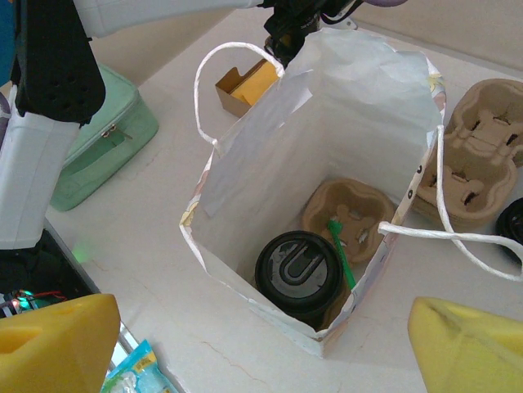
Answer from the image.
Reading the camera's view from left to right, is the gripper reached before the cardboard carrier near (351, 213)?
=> Yes
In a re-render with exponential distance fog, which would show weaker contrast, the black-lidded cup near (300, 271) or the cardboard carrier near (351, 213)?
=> The cardboard carrier
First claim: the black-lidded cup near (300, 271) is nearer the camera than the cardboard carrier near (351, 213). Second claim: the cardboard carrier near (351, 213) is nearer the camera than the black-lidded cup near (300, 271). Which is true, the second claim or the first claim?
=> The first claim
